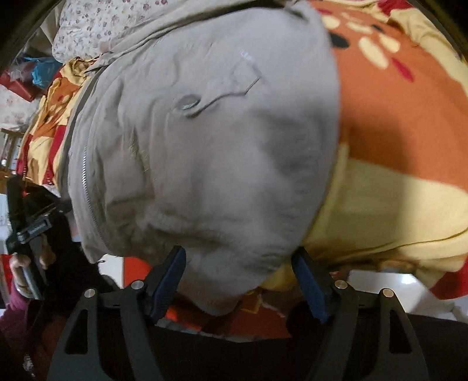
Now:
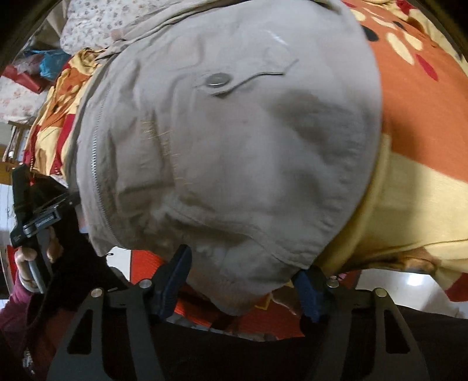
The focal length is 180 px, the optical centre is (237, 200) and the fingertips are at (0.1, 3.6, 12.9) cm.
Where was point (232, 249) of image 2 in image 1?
[209, 254]
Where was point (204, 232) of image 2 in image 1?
[183, 239]
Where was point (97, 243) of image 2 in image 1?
[89, 251]
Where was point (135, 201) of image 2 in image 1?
[122, 212]
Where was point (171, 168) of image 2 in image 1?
[152, 182]
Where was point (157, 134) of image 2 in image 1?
[138, 151]
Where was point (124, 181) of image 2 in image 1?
[111, 194]
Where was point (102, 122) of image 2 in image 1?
[90, 138]
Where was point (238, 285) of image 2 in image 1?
[216, 288]
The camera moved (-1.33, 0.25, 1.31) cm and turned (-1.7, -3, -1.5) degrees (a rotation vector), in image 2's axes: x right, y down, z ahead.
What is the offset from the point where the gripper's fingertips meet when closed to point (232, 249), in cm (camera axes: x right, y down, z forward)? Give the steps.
Match in image 1: (209, 254)
Lens distortion: too large to triangulate
Estimated depth ≈ 11.7 cm
Right of the camera = (x - centre x) · depth / focal length = (232 - 237) · 11.7 / 180 = -0.3 cm
Down from the camera = (y - centre y) · depth / focal length = (249 - 200) · 11.7 / 180 = 3.2 cm
From the fingertips = (right, down, depth) - fingertips = (-0.3, 3.2, 11.7) - (0.1, 3.6, 12.9) = (-0.4, -0.4, -1.2) cm
Between the fingers? yes
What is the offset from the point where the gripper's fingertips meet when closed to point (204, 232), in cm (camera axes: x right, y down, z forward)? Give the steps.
Match in image 1: (183, 239)
Lens distortion: too large to triangulate
Estimated depth ≈ 12.3 cm
Right of the camera = (x - centre x) · depth / focal length = (204 - 237) · 12.3 / 180 = -2.3 cm
Down from the camera = (y - centre y) · depth / focal length = (232 - 200) · 12.3 / 180 = 2.2 cm
From the fingertips = (right, down, depth) - fingertips = (-2.3, 2.2, 12.3) - (0.1, 3.6, 12.9) = (-2.4, -1.4, -0.6) cm
Between the fingers? maybe
